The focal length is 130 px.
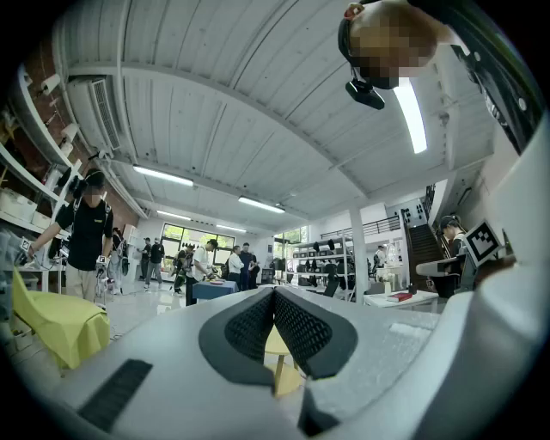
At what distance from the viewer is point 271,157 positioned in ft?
6.902

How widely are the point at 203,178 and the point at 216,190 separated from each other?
417 millimetres

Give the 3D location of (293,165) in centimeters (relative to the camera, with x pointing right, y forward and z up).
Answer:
(35.6, 224.8, 101.1)

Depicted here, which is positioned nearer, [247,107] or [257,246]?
[247,107]

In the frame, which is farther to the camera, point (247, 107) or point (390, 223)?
point (390, 223)

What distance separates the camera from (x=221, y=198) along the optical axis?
3.538 metres

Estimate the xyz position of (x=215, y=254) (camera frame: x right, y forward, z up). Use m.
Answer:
(-2.709, 5.571, -1.589)

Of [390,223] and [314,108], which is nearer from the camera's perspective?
[314,108]

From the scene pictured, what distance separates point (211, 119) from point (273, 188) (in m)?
1.915

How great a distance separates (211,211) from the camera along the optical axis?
4.435 m

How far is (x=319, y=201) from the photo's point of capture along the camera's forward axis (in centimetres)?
345.6

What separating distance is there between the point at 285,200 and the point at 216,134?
234.3 centimetres

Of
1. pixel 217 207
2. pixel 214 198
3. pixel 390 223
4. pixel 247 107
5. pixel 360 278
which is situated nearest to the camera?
pixel 247 107

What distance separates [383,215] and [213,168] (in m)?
9.583

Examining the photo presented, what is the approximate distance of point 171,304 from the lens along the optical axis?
2.352m

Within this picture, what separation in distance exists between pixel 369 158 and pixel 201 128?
2.770 meters

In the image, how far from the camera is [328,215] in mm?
3736

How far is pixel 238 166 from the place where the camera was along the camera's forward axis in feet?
7.629

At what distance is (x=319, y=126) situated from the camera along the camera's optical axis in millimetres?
1484

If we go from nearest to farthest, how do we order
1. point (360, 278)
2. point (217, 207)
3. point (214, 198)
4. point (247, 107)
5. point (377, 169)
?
point (247, 107) → point (377, 169) → point (360, 278) → point (214, 198) → point (217, 207)

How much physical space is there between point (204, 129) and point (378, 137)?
2579mm

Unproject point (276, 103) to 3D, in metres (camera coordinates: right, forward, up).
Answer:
(0.027, 1.237, 1.403)

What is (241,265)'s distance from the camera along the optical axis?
3.319 metres
